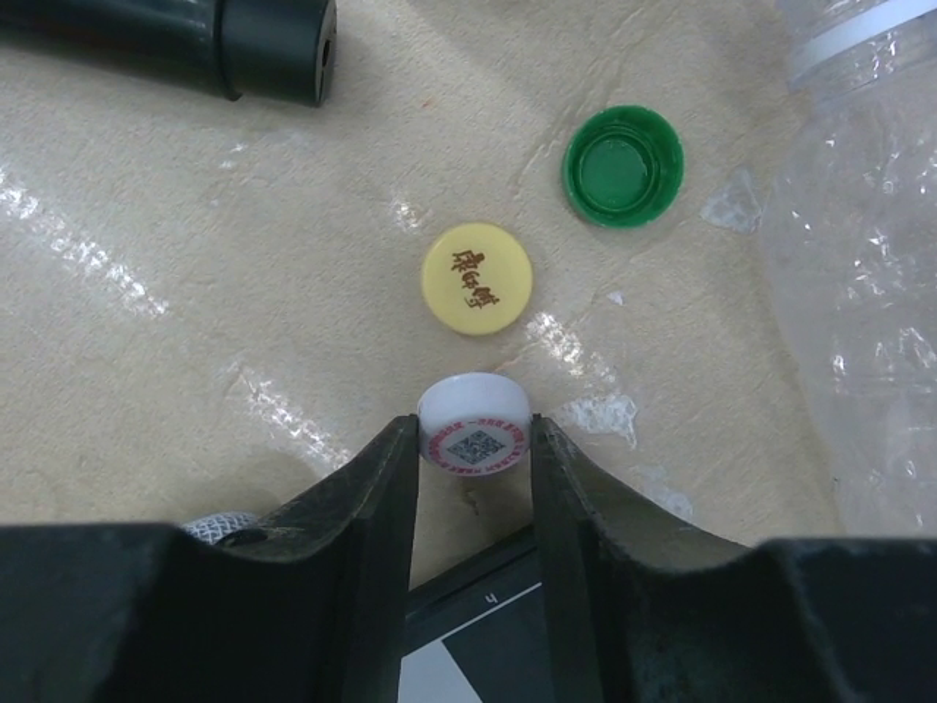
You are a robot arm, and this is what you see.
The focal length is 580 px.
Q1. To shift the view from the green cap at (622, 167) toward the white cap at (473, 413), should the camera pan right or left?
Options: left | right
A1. left

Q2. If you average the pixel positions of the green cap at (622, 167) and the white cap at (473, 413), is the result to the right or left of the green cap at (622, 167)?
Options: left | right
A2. left

